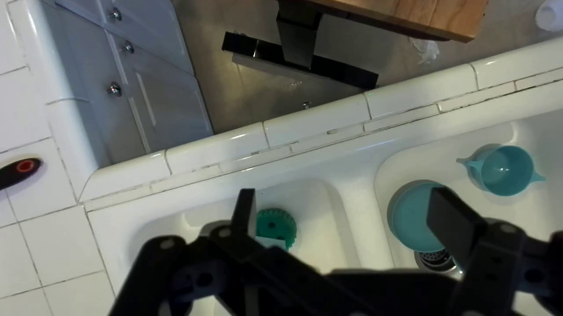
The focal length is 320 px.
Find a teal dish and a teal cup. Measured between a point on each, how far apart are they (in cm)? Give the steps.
Teal dish: pixel (414, 219), depth: about 67.1 cm
Teal cup: pixel (508, 171), depth: about 64.7 cm
Gap in the image plane: about 20.4 cm
Depth gap = 67.1 - 64.7 = 2.4 cm
Straight-line distance = sqrt(gap in the image plane^2 + depth gap^2) = sqrt(20.4^2 + 2.4^2) = 20.5 cm
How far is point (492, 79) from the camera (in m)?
0.466
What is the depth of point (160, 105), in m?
0.871
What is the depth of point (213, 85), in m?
1.372
